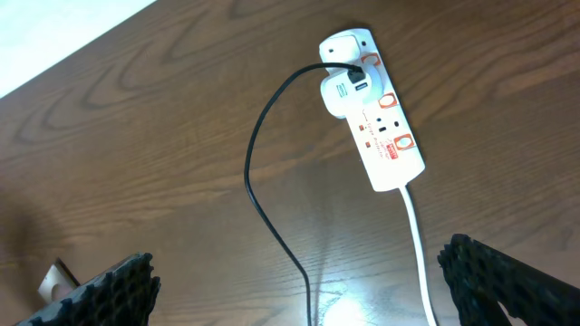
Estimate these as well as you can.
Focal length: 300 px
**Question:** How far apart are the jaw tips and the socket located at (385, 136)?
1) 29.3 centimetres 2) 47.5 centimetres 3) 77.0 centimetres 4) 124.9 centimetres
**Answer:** 1

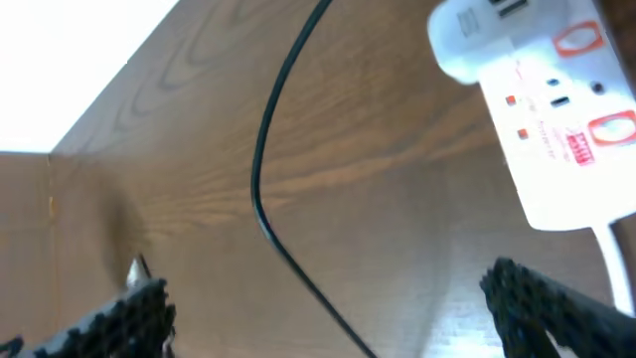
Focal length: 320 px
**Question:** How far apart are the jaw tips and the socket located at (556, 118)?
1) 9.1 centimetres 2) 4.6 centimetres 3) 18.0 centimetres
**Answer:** 3

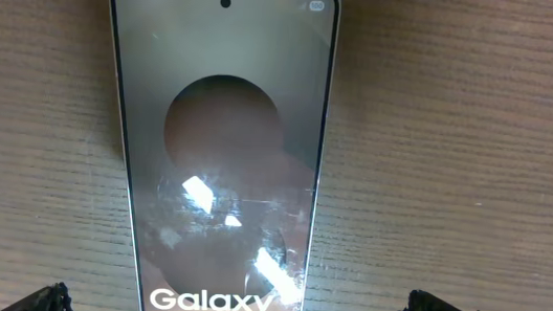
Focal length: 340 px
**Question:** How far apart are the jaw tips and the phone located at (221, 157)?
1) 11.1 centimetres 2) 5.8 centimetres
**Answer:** 2

